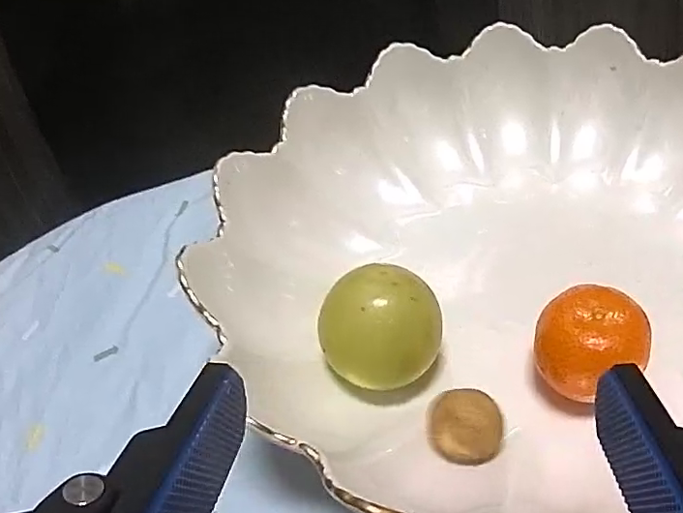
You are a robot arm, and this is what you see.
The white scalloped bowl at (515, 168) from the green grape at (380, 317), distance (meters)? 0.148 meters
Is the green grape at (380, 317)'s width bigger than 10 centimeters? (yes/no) no
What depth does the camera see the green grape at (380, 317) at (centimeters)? 21.0 centimeters
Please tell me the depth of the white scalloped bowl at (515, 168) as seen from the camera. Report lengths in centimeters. 32.6 centimeters
